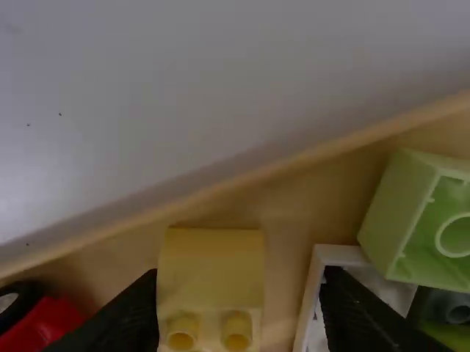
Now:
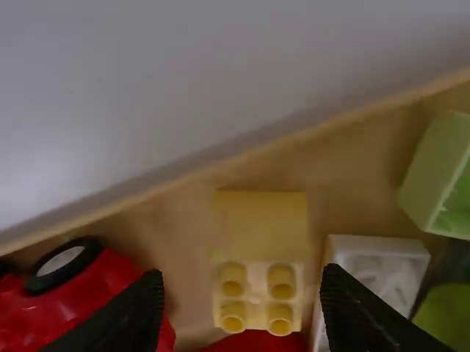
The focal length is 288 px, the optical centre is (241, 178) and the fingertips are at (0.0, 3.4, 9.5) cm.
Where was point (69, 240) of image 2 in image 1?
[1, 285]
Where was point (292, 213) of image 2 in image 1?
[248, 254]
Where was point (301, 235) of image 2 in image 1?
[257, 278]
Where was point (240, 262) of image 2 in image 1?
[191, 310]
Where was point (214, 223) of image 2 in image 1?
[164, 266]
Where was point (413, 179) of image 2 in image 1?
[373, 219]
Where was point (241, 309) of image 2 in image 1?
out of view
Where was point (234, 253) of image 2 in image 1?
[185, 300]
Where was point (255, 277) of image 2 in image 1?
[207, 328]
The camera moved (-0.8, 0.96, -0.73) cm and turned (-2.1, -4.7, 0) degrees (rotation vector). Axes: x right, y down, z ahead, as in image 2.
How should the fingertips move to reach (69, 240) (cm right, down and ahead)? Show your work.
Match in image 1: (1, 285)
Lens distortion: small
Without the rotation = (1, 285) rotated by (2.1, 4.7, 0) degrees = (41, 267)
Shift in x = 41 − 69 = -28 px
Pixels from centre = 41 − 241 = -200 px
Depth = (focal length × move right − pixels from centre × move ahead) ÷ shift = (288 × (-0.8) − (-200) × (-0.73)) ÷ (-28) = (-230.4 − 146) ÷ (-28) = -376.4 ÷ (-28) = 13.4 cm
Right of the camera = (x − centre x) × depth ÷ focal length = (69 − 241) × 13.4 ÷ 288 = -8.0 cm
Down from the camera = (y − centre y) × depth ÷ focal length = (240 − 178) × 13.4 ÷ 288 = 2.9 cm
From the fingertips = (right, down, depth) − fingertips = (-8.0, 2.9, 13.4) − (0.0, 3.4, 9.5) = (-8.0, -0.5, 3.9) cm
Between the fingers? no
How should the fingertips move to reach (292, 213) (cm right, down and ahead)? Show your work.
Match in image 1: (248, 254)
Lens distortion: small
Without the rotation = (248, 254) rotated by (2.1, 4.7, 0) degrees = (272, 243)
Shift in y = 243 − 213 = 30 px
Pixels from centre = 243 − 178 = 65 px
Depth = (focal length × move down − pixels from centre × move ahead) ÷ shift = (288 × 0.96 − 65 × (-0.73)) ÷ 30 = (276.48 − (-47.45)) ÷ 30 = 323.93 ÷ 30 = 10.8 cm
Right of the camera = (x − centre x) × depth ÷ focal length = (292 − 241) × 10.8 ÷ 288 = 1.9 cm
Down from the camera = (y − centre y) × depth ÷ focal length = (213 − 178) × 10.8 ÷ 288 = 1.3 cm
From the fingertips = (right, down, depth) − fingertips = (1.9, 1.3, 10.8) − (0.0, 3.4, 9.5) = (1.9, -2.1, 1.3) cm
Between the fingers? no
